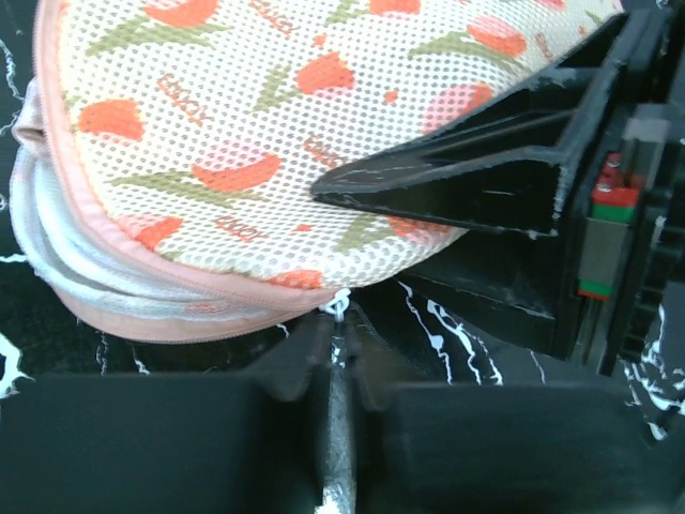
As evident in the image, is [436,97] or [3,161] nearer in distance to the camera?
[436,97]

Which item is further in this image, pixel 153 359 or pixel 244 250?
pixel 153 359

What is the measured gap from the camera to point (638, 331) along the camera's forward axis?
0.364ft

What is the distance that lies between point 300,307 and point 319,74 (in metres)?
0.084

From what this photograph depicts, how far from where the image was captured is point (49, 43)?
0.131 metres

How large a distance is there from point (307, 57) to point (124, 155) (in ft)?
0.234

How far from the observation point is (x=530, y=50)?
157 millimetres

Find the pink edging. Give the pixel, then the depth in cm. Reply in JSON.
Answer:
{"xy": [161, 319], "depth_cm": 14.2}

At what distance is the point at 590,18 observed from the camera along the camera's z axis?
0.175m

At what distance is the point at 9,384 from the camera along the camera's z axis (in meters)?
0.157

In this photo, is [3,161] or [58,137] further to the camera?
[3,161]

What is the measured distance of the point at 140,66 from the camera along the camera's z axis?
5.40 inches

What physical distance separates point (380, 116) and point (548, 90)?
5.4 cm

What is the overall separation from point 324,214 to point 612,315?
0.085 meters

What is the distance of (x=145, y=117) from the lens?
0.444 ft

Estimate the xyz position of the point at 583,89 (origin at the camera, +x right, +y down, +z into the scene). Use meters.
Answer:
(0.073, -0.052, 0.126)

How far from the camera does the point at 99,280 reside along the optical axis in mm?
131

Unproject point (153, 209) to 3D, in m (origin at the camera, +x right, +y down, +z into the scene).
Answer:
(-0.060, -0.016, 0.130)
